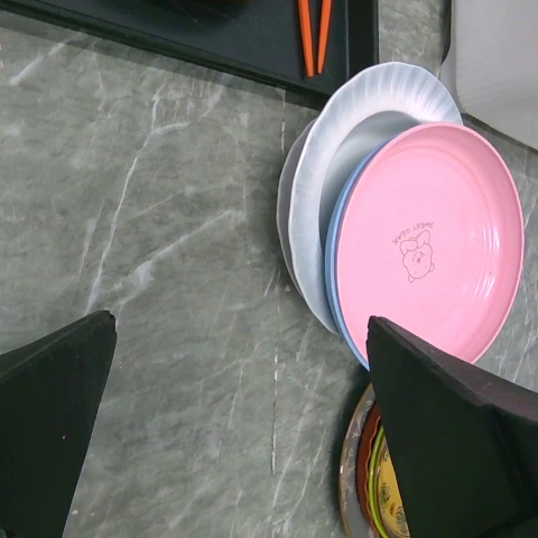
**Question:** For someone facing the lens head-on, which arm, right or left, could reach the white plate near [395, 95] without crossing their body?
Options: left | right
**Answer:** left

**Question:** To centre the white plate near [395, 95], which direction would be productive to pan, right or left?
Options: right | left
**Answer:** right

